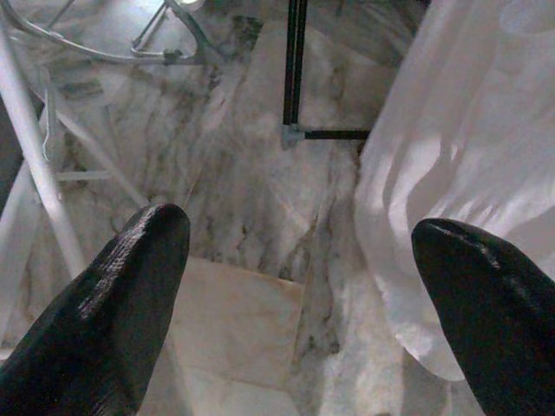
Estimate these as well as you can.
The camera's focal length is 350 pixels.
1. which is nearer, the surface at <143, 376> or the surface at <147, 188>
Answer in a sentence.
The surface at <143, 376> is nearer.
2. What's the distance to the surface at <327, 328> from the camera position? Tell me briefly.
Roughly 682 mm.
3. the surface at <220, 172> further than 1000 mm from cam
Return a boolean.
false
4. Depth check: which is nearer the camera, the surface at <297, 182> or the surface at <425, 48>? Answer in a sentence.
The surface at <425, 48> is in front.
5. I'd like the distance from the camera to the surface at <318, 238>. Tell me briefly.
Depth: 768 mm.
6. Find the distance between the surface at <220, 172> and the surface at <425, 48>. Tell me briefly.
Close to 513 mm.
